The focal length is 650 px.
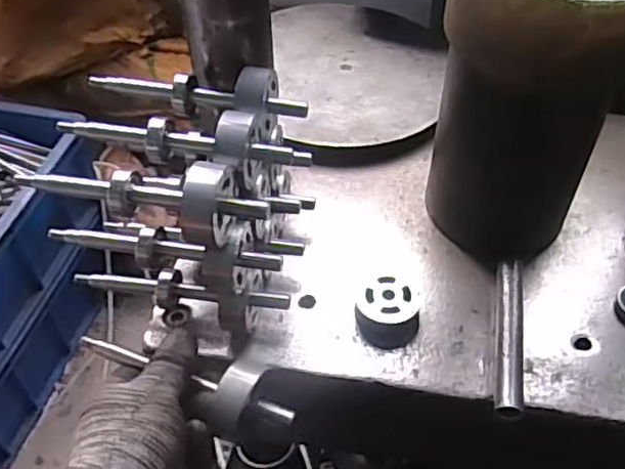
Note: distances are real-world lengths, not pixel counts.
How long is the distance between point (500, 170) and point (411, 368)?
6.52 inches

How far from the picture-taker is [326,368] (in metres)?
0.496

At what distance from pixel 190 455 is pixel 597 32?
0.358m

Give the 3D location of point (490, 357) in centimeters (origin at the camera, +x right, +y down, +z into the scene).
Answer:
(13.8, 9.6, 49.1)

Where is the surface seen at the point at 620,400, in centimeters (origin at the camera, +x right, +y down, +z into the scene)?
(23.3, 12.6, 46.8)

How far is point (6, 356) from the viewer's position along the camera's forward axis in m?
0.869

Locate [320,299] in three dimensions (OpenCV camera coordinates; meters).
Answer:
(0.008, 0.054, 0.541)

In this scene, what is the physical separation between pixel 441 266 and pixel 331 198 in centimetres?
12.6

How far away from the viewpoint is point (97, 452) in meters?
0.357

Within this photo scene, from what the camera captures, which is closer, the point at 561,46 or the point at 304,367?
the point at 561,46

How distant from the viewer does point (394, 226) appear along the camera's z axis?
59.2 centimetres

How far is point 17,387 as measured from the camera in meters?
0.897

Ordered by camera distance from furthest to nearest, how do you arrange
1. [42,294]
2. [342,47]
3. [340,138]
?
[42,294] > [342,47] > [340,138]

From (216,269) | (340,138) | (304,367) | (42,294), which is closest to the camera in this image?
(216,269)

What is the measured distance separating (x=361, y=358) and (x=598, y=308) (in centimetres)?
20.7

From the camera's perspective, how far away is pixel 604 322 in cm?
51.5

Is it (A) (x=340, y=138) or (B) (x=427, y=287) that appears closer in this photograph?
(B) (x=427, y=287)

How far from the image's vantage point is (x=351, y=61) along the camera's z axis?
73.0cm

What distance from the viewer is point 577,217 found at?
1.947ft

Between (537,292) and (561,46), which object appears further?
(537,292)

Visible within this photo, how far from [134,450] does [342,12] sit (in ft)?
1.985

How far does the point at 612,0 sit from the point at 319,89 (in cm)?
37.2

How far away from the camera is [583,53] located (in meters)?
0.393
